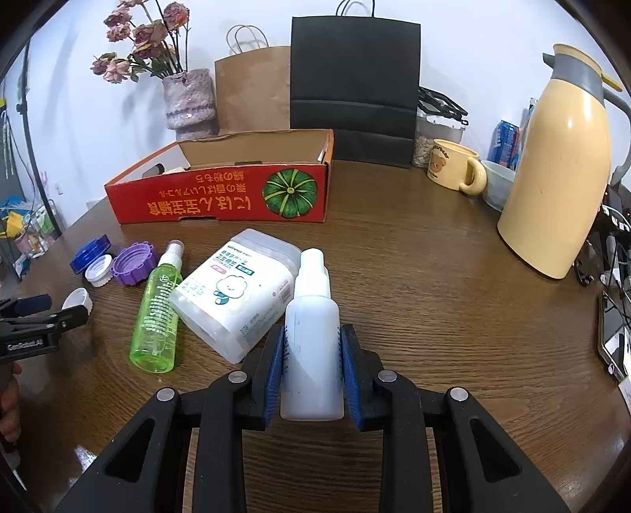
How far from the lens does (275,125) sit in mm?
472

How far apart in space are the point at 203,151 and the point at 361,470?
1.788 feet

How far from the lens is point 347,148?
447 mm

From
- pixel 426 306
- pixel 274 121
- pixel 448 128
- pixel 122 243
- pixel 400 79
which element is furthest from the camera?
pixel 274 121

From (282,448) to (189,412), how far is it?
75 millimetres

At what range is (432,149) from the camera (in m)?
0.382

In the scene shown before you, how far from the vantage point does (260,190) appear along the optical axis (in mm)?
247

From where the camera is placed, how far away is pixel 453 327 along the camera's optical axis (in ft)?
0.542

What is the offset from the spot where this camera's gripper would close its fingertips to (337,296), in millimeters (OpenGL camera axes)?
(19, 13, -62)

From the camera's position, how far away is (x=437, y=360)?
0.145 meters

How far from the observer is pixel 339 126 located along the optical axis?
42.1 cm

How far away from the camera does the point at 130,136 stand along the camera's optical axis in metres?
0.587

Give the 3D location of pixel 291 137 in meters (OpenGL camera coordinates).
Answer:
(-0.038, 0.241, -0.402)

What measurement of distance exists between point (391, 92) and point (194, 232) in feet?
1.374

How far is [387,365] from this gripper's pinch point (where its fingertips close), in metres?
0.059

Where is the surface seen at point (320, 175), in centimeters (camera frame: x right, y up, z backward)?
(0.8, 9.2, -23.0)

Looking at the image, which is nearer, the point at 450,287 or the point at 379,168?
the point at 450,287

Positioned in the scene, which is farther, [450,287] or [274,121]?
[274,121]

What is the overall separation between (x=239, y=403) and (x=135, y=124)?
3.057 feet

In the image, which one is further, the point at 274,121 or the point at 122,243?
the point at 274,121

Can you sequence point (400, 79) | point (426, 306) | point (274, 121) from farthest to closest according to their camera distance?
point (274, 121)
point (400, 79)
point (426, 306)

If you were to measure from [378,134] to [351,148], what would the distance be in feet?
0.214

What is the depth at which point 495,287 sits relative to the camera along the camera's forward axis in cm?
19.6

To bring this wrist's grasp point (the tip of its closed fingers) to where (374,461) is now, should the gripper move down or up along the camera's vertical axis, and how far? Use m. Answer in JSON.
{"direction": "down", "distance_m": 0.071}

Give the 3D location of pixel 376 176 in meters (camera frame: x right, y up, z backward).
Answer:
(0.112, 0.158, -0.394)

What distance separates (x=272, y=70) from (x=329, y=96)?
156 millimetres

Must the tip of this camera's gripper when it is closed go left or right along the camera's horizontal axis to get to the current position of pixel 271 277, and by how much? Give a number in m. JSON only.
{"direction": "left", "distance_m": 0.026}
